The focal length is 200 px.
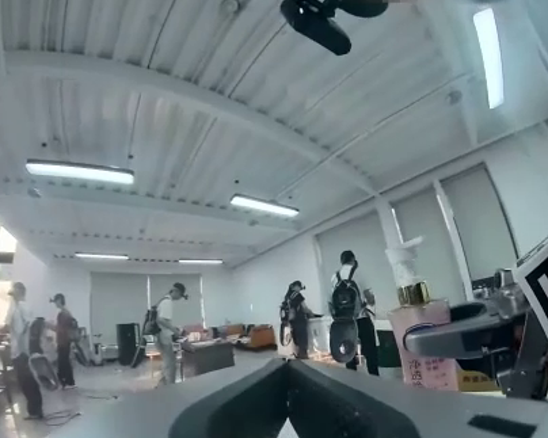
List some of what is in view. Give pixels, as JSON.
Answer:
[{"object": "bottle", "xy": [429, 370]}]

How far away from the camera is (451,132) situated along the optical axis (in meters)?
2.367

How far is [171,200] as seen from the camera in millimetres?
3296

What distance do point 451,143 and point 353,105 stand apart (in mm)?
1924

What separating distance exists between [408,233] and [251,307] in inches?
186.21

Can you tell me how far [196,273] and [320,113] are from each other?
5268mm

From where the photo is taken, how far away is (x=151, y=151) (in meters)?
2.288

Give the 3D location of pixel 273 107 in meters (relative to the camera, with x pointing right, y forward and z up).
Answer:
(-0.015, 2.072, 1.154)

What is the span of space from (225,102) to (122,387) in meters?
4.542

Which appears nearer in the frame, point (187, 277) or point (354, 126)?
point (354, 126)

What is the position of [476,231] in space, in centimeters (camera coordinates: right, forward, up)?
(310.4, 236.5, -3.4)

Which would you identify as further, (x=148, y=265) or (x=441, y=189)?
(x=148, y=265)

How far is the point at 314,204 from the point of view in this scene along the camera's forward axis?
4.190m

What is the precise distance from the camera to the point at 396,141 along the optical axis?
8.612 feet

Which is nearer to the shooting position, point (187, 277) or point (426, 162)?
point (426, 162)

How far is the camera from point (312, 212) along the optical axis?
4.562 metres

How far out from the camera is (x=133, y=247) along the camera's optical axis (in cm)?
459.5

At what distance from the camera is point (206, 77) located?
1.658 metres
